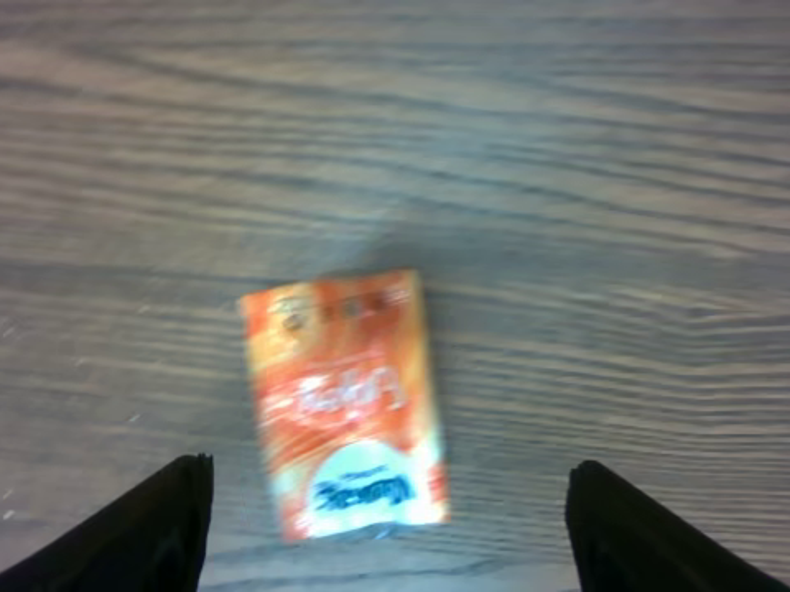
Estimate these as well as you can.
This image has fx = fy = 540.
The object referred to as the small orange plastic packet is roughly seven centimetres long.
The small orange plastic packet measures five centimetres across.
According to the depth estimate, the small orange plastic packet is fifteen centimetres from the camera.
